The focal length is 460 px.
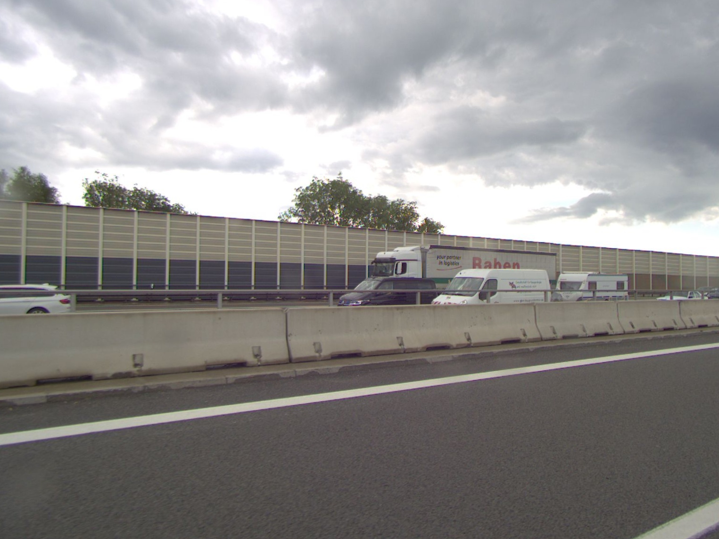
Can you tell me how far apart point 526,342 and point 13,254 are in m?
29.0

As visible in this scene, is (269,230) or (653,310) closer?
(653,310)

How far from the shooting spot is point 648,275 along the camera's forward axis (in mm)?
64585

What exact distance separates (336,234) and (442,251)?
9.83 meters

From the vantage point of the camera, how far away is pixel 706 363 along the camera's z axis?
27.0ft

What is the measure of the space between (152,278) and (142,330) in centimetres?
2658

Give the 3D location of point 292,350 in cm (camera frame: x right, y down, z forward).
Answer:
(-106, 121, 718)

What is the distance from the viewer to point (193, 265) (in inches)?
1257

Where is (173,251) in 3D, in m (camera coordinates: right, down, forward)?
(-12.70, -1.16, 31.32)

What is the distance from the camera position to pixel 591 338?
1055 cm

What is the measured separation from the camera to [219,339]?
675cm

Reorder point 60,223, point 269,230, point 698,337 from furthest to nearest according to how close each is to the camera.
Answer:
point 269,230 → point 60,223 → point 698,337

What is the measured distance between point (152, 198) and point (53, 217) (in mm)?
54055

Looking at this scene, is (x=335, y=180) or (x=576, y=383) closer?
(x=576, y=383)

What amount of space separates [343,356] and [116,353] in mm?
3441

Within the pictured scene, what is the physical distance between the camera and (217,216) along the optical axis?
3293cm

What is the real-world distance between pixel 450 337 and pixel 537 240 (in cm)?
4619

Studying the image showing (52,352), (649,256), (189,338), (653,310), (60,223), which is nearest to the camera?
(52,352)

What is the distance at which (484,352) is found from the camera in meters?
8.76

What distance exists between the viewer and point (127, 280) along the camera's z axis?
29.6m

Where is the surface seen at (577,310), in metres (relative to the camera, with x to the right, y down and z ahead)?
(5.32, 0.96, 11.48)

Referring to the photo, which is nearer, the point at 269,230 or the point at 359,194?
the point at 269,230

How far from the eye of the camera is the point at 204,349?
21.7 feet
